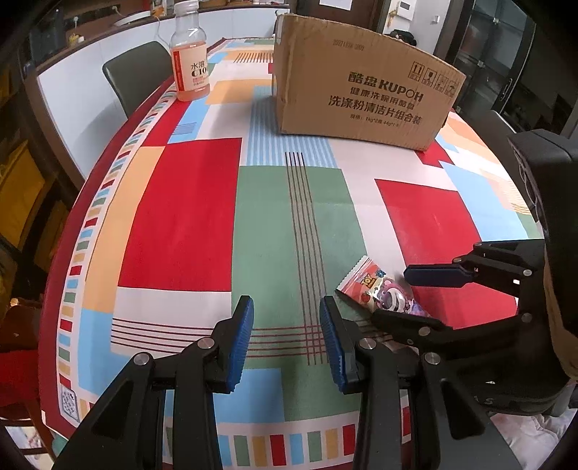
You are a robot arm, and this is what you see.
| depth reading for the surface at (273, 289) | 157 mm |
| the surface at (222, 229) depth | 177 mm |
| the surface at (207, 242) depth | 170 mm |
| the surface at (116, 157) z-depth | 213 mm |
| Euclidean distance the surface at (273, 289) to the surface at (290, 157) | 147 mm |
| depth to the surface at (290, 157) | 229 mm |
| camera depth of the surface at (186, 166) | 210 mm |
